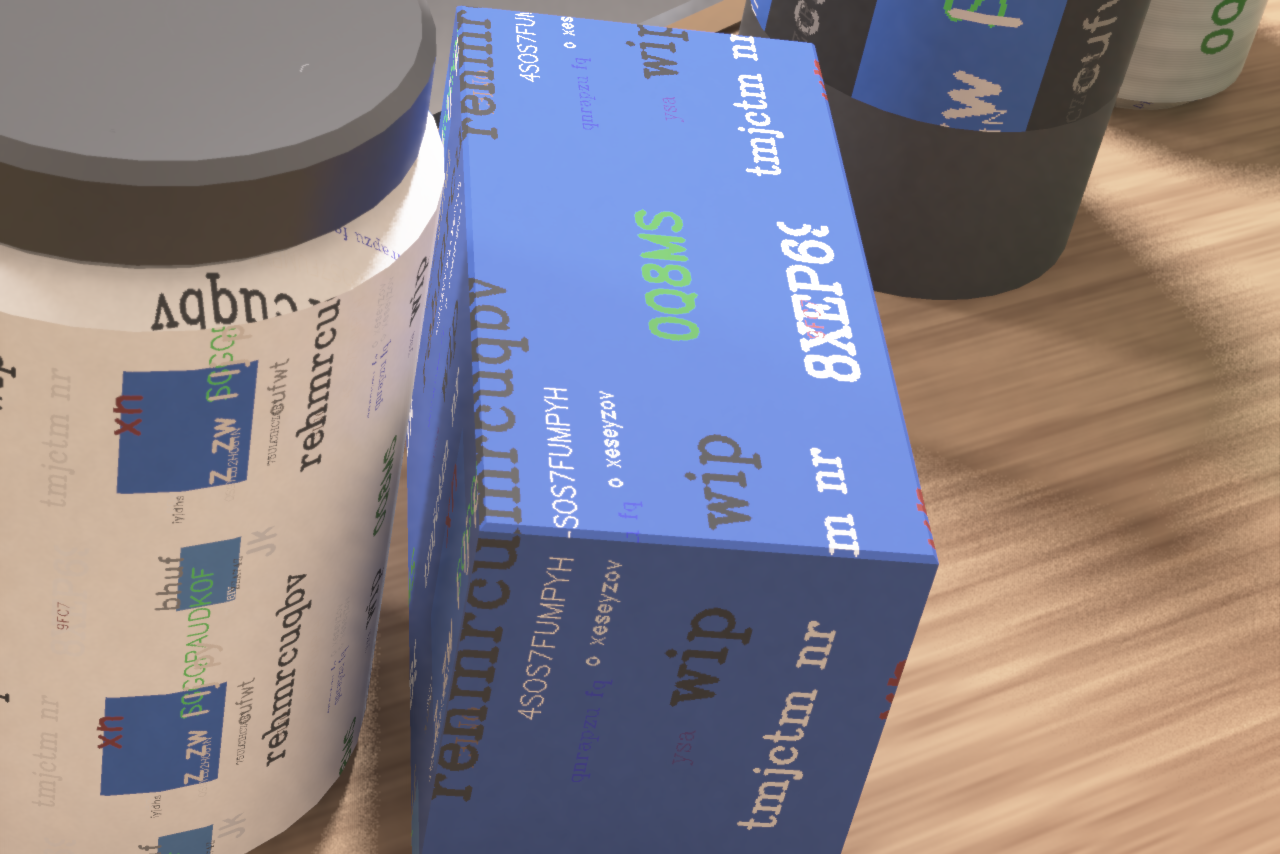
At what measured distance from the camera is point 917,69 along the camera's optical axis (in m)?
0.47

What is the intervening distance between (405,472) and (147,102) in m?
0.15

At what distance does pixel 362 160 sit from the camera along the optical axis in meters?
0.29

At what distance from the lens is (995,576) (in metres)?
0.44

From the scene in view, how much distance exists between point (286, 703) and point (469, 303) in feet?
0.20

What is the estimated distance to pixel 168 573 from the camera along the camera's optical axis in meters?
0.32

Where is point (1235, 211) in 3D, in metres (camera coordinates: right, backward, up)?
(0.127, -0.544, 0.046)

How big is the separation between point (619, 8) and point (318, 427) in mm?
248

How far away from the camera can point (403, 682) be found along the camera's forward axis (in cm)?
39.8

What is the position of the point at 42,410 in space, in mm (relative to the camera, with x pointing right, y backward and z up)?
(-69, -296, 2)

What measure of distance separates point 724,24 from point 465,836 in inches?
10.08

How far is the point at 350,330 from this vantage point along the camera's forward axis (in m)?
0.31

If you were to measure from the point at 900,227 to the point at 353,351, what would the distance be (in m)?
0.20

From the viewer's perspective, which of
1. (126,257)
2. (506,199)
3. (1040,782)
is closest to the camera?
(126,257)

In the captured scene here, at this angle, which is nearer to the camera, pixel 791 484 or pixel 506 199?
pixel 791 484

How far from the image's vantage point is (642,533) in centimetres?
32.1

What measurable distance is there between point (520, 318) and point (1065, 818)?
12.4 cm

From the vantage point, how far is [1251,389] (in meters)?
0.50

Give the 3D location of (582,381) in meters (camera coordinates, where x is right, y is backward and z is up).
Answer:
(-0.008, -0.342, 0.006)

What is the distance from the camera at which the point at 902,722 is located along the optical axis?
410 millimetres

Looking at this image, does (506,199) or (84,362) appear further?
(506,199)

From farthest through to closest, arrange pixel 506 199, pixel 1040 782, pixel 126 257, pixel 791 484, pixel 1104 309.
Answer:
pixel 1104 309, pixel 1040 782, pixel 506 199, pixel 791 484, pixel 126 257

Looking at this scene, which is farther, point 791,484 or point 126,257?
point 791,484
